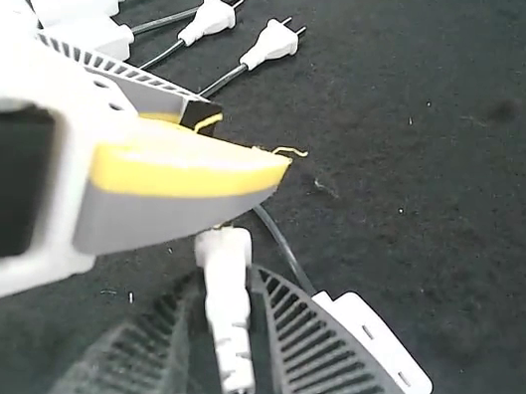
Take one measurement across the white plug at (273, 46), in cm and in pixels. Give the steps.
True size ~ 2.0 cm
Endpoints: (259, 36), (285, 55)
Apparent size = sqrt((285 - 259)**2 + (55 - 36)**2) = 32 px
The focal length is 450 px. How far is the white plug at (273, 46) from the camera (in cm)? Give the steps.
Depth = focal length * true size / apparent size = 450 * 2.0 / 32 = 28.1 cm
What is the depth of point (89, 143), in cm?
7.9
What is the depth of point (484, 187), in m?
0.24
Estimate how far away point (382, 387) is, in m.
0.09
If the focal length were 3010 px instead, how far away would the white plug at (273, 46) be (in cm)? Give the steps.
Depth = focal length * true size / apparent size = 3010 * 2.0 / 32 = 188.1 cm
